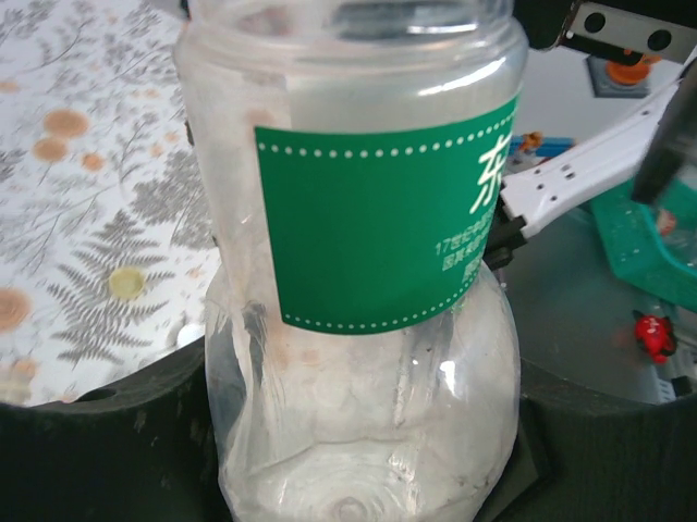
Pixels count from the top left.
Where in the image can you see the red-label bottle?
Red-label bottle not found

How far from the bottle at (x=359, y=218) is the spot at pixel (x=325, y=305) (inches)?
0.7 inches

